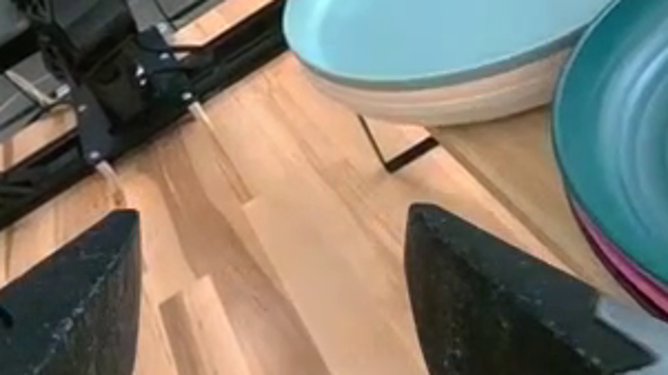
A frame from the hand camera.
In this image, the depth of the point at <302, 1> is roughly 37.2 cm.
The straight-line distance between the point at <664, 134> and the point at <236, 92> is 49.3 cm.
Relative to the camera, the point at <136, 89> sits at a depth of 68.0 cm.
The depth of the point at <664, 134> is 24.5 cm.
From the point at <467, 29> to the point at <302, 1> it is 8.4 cm.
